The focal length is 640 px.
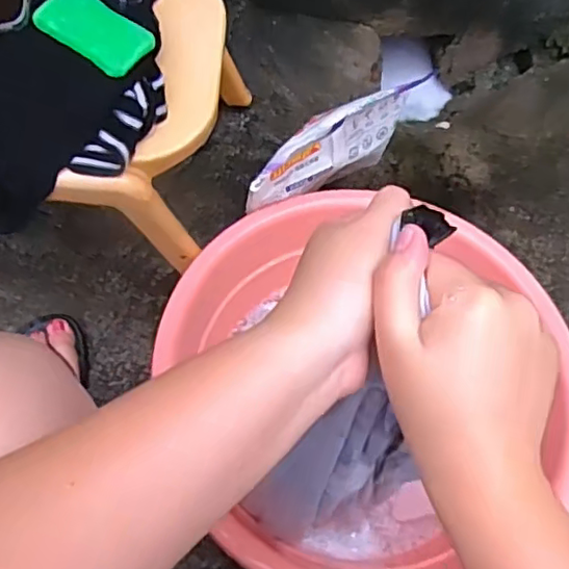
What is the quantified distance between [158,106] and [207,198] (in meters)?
0.304

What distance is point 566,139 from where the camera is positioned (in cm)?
98.0

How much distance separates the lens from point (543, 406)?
11.36 inches

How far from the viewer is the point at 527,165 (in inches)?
38.70

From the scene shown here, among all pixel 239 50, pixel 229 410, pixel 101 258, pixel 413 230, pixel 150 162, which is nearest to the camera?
pixel 229 410

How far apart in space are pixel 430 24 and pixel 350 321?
0.927 m

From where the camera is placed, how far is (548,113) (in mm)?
1017

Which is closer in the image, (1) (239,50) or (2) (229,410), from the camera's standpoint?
(2) (229,410)

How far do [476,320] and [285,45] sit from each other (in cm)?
84.6

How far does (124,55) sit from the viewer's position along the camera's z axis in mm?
568

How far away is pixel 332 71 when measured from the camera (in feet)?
3.392

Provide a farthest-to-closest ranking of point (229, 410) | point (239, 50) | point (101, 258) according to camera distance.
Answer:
point (239, 50) → point (101, 258) → point (229, 410)

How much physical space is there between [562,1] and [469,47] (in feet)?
0.522

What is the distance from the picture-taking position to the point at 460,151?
102.3cm

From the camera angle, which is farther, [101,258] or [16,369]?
[101,258]

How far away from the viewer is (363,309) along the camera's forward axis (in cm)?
29.1

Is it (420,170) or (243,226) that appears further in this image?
(420,170)

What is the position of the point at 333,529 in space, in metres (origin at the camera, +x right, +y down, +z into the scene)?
(0.051, 0.256, 0.687)

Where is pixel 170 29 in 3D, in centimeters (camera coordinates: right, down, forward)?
(-11.5, -25.5, 61.8)

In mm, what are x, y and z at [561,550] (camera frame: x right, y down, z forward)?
(108, 103, 258)

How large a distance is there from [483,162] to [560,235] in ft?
0.541

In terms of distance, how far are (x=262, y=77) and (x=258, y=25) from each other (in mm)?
91

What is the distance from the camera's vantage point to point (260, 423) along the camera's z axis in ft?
0.880
